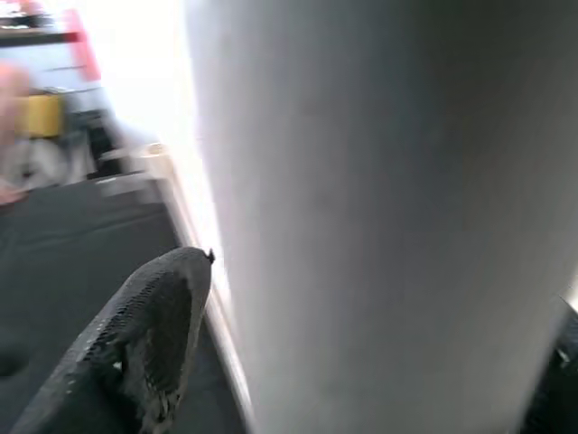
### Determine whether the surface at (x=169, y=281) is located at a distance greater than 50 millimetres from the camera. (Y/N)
Y

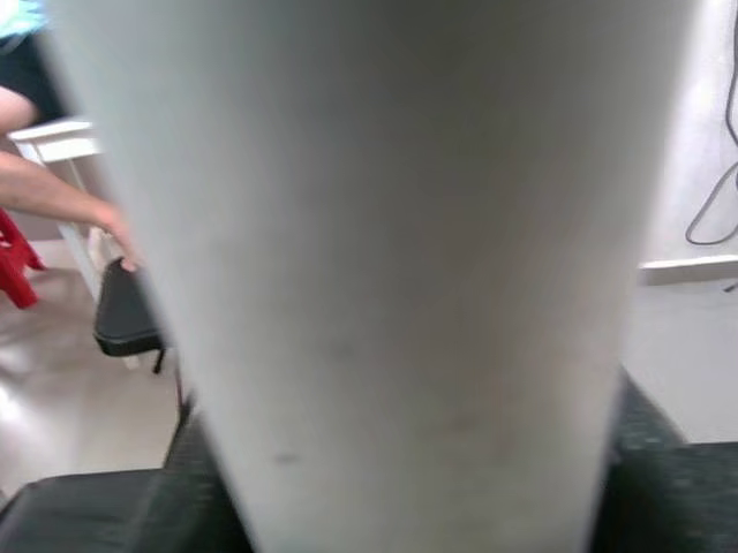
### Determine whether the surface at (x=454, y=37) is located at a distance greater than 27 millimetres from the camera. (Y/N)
Y

